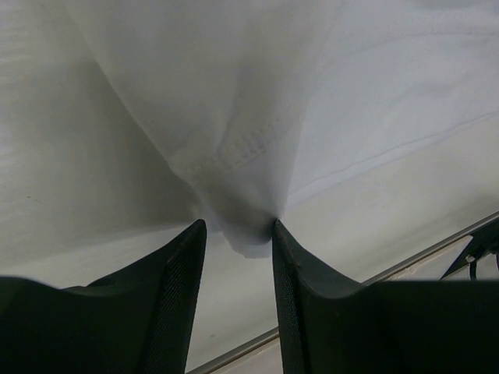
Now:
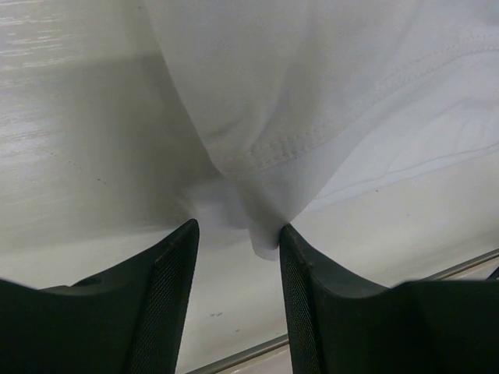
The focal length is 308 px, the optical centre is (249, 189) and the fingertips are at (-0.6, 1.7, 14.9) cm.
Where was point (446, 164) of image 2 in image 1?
[410, 150]
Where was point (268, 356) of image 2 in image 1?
[248, 357]
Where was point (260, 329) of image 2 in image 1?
[238, 332]
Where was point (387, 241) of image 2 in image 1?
[355, 233]
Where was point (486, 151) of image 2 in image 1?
[448, 134]
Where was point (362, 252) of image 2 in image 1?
[334, 246]
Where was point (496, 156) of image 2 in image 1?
[458, 138]
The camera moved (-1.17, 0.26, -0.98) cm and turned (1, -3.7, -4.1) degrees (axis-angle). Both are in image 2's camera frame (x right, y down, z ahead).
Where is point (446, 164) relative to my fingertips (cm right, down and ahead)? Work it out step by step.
Same point in image 1: (410, 150)
Lens distortion: small
Without the rotation = (410, 150) rotated by (-1, 3.7, 4.1) degrees = (438, 167)
Shift in x = 438 − 446 = -8 px, too small to triangulate
Depth ≈ 20.0 cm
Right of the camera ≈ 13.0 cm
Down from the camera ≈ -1.7 cm
From the fingertips = (right, down, depth) − fingertips = (13.0, -1.7, 20.0) − (-0.6, 1.7, 14.9) = (13.6, -3.4, 5.1) cm
If I closed now, would that point be between the fingertips? no
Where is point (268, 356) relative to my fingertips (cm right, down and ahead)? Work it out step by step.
Same point in image 1: (248, 357)
Lens distortion: small, but the shift is too small to rely on once the turn is undone
Depth ≈ 28.9 cm
Right of the camera = (x − centre x) × depth ÷ focal length = (268 − 249) × 28.9 ÷ 308 = 1.8 cm
Down from the camera = (y − centre y) × depth ÷ focal length = (356 − 189) × 28.9 ÷ 308 = 15.7 cm
From the fingertips = (right, down, depth) − fingertips = (1.8, 15.7, 28.9) − (-0.6, 1.7, 14.9) = (2.4, 14.0, 14.0) cm
If I closed now, would that point be between the fingertips? no
